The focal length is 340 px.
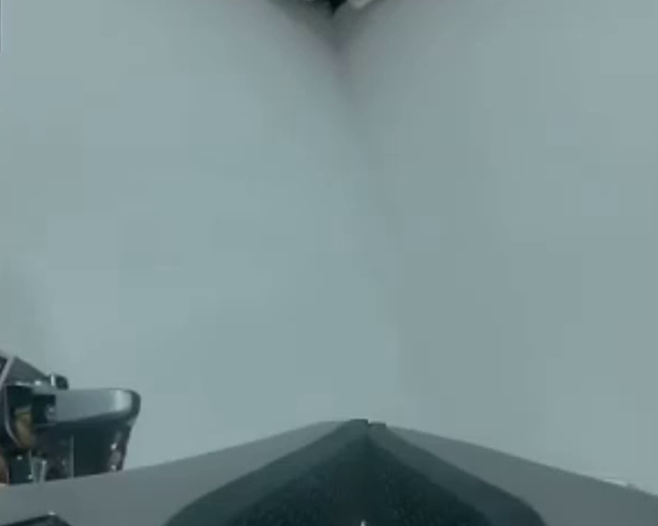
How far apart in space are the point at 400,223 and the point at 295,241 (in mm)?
592

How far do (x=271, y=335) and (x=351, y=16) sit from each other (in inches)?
74.03

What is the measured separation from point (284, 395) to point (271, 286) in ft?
1.049

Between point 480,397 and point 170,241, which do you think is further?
point 480,397

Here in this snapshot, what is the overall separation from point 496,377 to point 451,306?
0.345 metres

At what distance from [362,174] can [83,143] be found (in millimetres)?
1127

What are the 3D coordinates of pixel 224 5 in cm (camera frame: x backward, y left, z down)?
(-120.3, 47.1, -108.1)

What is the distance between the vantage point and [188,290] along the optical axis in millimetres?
832

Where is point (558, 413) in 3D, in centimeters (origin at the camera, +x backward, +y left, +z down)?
(-102.6, -83.7, 57.3)

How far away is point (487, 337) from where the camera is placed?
48.74 inches

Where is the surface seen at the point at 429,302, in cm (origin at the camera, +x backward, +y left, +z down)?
(-142.0, -43.5, 17.3)

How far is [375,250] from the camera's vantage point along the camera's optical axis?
4.727 ft

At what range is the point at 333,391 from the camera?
1.054 m

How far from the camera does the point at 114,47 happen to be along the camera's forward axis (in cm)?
83.1

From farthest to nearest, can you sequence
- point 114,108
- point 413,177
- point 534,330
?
point 413,177 > point 534,330 > point 114,108

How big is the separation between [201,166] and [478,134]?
1066mm

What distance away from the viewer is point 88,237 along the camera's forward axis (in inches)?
27.24

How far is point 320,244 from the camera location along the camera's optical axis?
1.218m

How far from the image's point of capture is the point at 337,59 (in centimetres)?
173.0

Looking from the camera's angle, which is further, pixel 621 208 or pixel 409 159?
pixel 409 159

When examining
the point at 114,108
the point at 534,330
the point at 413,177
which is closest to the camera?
the point at 114,108

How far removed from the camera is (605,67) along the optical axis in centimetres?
87.5

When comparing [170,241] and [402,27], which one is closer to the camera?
[170,241]
